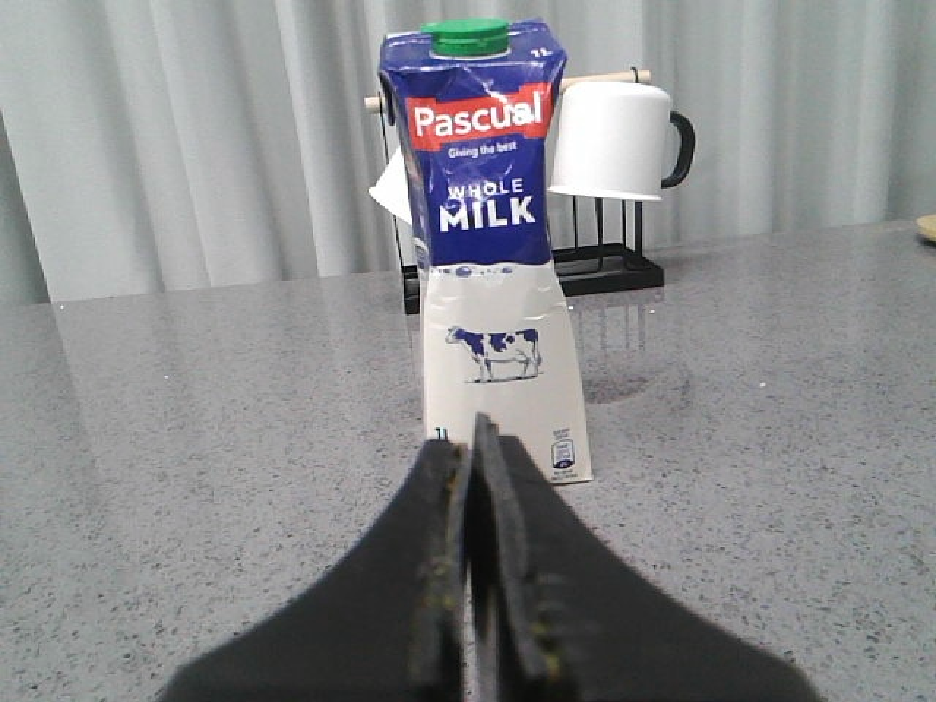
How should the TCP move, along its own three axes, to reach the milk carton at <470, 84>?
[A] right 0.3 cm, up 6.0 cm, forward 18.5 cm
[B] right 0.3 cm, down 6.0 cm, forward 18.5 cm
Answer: [A] right 0.3 cm, up 6.0 cm, forward 18.5 cm
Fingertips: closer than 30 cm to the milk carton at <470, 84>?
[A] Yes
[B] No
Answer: [A] Yes
